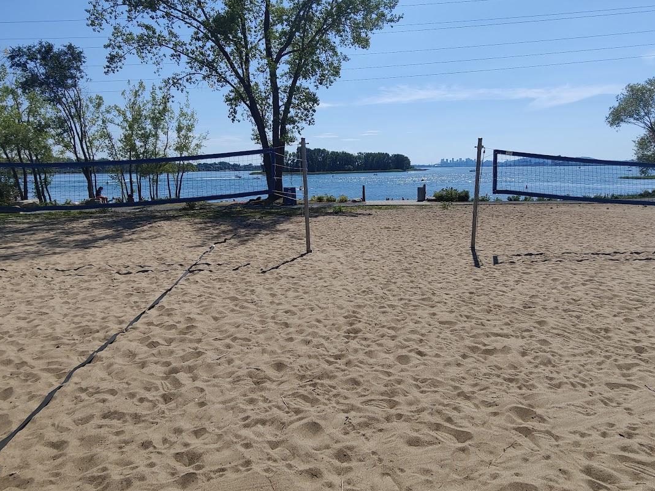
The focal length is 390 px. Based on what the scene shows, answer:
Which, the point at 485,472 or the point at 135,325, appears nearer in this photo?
the point at 485,472

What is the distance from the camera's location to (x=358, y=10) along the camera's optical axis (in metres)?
16.2

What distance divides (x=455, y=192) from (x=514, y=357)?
16.3 metres

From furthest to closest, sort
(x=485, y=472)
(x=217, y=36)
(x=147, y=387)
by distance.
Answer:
1. (x=217, y=36)
2. (x=147, y=387)
3. (x=485, y=472)

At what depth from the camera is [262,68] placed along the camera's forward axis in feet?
57.5

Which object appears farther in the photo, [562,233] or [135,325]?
[562,233]

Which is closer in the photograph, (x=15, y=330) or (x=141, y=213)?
(x=15, y=330)

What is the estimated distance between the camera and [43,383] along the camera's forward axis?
3.57 meters

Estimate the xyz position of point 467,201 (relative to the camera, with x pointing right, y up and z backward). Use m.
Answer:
(7.00, 2.20, -18.86)

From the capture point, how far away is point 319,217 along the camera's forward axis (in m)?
13.9

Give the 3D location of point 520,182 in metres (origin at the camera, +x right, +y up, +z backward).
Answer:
(9.04, 2.97, -17.51)

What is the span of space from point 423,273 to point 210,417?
4150mm

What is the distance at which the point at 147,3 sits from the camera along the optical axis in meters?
15.4

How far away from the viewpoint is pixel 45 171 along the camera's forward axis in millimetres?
30612

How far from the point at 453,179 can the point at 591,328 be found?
6670cm

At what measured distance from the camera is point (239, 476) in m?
2.45

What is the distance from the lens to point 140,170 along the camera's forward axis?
28156 mm

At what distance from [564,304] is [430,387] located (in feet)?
8.82

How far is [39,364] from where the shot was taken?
389cm

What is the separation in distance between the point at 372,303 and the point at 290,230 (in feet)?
20.6

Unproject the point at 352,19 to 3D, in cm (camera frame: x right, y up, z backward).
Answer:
(111, 986, -1650)

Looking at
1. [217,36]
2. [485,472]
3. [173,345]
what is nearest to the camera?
[485,472]

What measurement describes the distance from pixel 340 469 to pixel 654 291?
16.9ft
